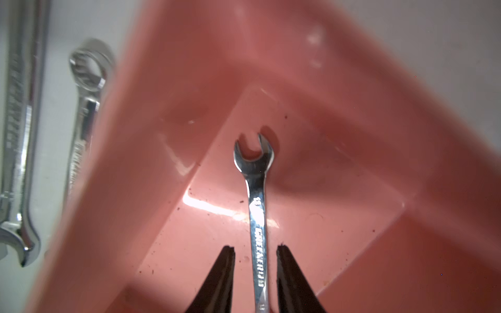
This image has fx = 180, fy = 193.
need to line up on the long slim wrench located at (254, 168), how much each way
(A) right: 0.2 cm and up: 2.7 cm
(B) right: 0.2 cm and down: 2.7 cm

(A) right: 0.2 cm and up: 2.7 cm

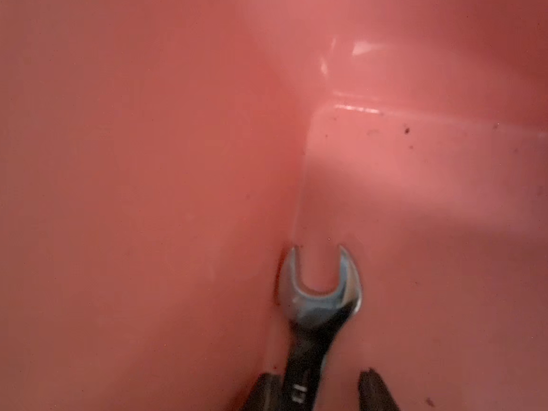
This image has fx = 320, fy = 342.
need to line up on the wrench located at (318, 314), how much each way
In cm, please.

Right: 0.2 cm and up: 2.0 cm

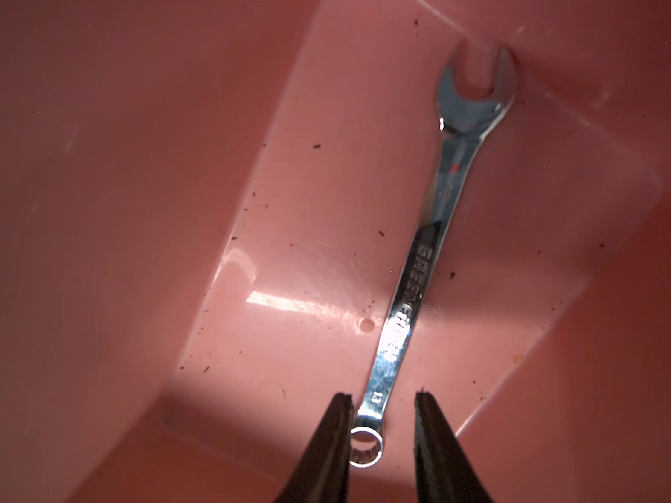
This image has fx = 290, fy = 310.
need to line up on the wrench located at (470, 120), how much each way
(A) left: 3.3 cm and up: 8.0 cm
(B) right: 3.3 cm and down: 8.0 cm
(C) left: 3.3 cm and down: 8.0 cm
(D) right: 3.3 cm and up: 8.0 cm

(D) right: 3.3 cm and up: 8.0 cm

